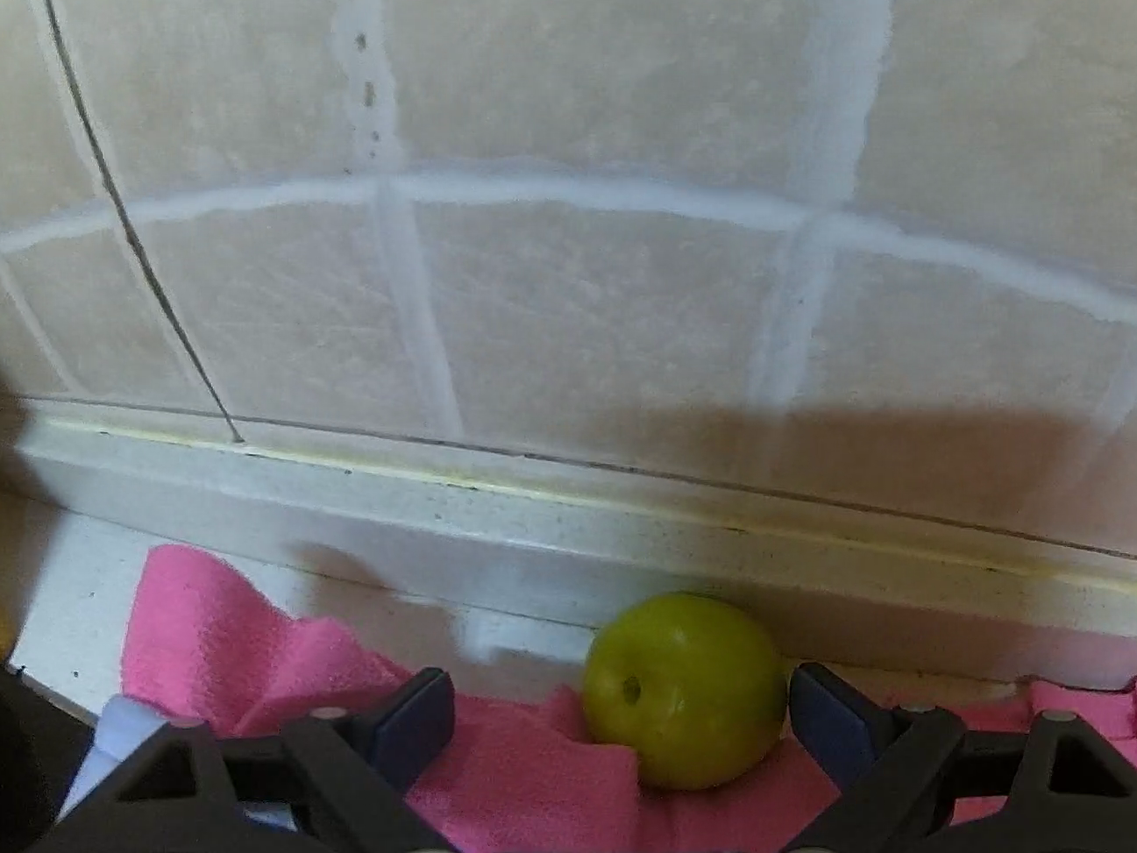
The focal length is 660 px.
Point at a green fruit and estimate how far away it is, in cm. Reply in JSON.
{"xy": [683, 679], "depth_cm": 13.5}
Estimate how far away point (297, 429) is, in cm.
15.7
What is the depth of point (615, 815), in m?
0.127
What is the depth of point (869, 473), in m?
0.132
